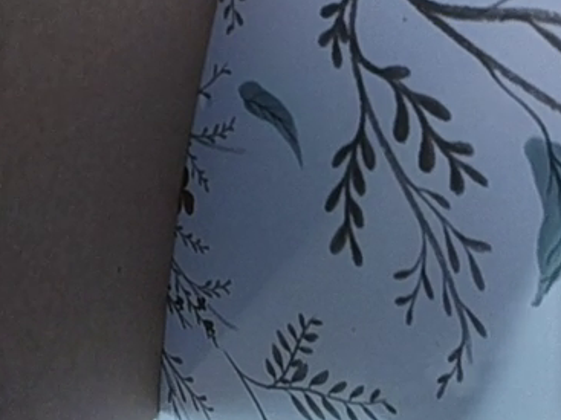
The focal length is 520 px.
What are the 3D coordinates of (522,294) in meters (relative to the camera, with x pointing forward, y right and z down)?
(0.082, 0.041, 0.014)

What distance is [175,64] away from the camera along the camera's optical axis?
0.107 metres

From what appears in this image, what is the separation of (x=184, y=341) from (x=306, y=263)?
5.5 cm

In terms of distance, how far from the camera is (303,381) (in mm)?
118

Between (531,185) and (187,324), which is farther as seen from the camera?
(187,324)

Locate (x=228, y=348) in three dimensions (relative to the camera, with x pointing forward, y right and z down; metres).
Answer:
(0.134, -0.014, 0.037)

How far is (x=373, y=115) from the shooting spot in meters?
0.097

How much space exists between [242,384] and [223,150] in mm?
61

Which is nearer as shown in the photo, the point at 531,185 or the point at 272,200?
the point at 531,185

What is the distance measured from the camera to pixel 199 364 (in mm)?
144

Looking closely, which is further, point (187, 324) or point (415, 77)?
point (187, 324)

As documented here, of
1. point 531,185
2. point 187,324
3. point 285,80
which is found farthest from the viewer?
point 187,324

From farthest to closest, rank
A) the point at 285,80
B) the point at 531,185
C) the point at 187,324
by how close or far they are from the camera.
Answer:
the point at 187,324
the point at 285,80
the point at 531,185

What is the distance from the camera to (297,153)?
0.111 m

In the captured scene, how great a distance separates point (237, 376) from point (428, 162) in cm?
7.8

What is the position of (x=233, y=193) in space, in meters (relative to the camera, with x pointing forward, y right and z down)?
(0.125, -0.011, -0.004)

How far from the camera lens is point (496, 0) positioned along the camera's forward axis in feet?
0.257

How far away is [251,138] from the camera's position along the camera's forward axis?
0.391 ft

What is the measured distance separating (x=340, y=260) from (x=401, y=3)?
5.3 centimetres

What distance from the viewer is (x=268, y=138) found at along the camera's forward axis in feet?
0.379

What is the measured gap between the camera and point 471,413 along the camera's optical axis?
9.0 cm

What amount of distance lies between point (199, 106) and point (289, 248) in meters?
0.044

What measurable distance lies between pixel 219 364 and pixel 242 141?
61mm
